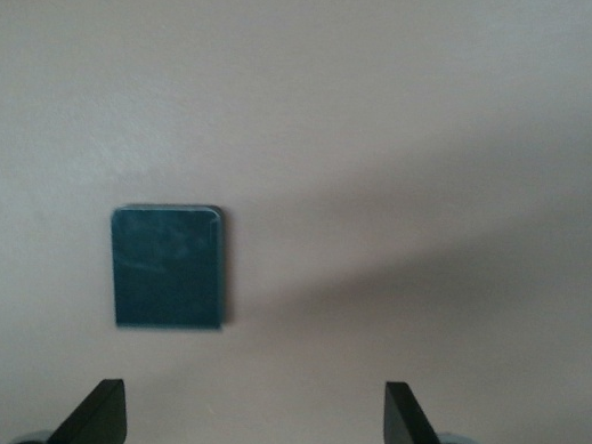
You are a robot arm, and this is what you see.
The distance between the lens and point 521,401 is 319 mm.
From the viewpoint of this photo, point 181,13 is 283 mm away.
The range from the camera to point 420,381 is 316 mm.
